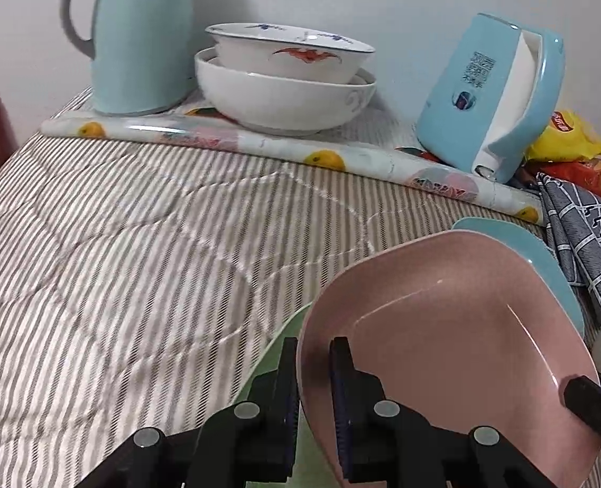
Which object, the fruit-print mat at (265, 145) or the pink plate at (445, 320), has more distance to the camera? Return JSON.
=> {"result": "fruit-print mat"}
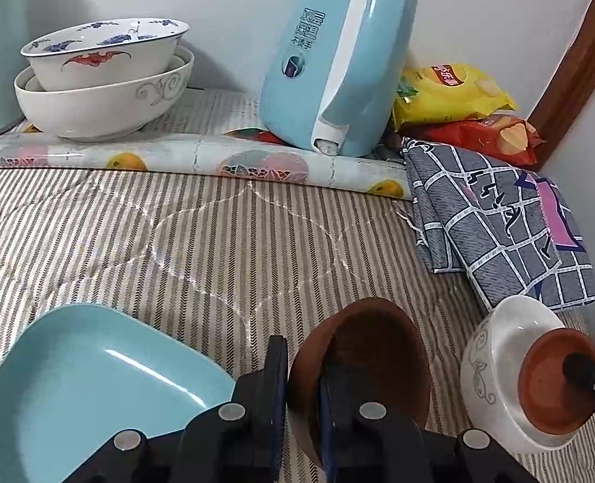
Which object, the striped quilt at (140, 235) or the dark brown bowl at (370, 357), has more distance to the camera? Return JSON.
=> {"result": "striped quilt"}
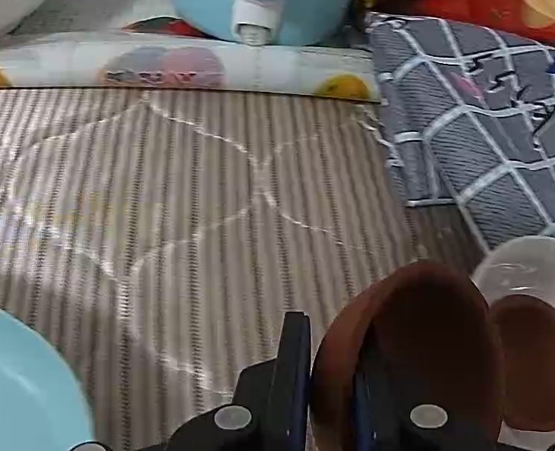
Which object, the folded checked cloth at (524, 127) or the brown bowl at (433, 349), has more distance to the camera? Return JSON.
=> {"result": "folded checked cloth"}
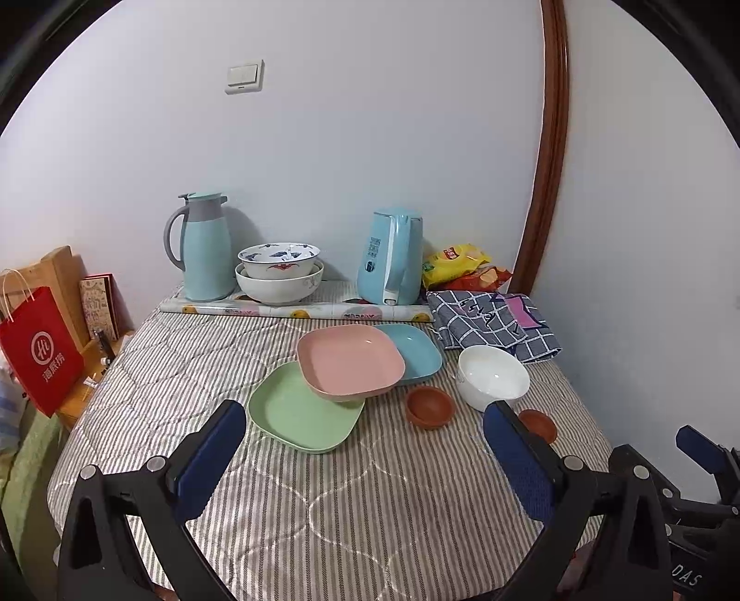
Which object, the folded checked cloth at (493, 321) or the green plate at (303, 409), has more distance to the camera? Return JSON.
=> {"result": "folded checked cloth"}
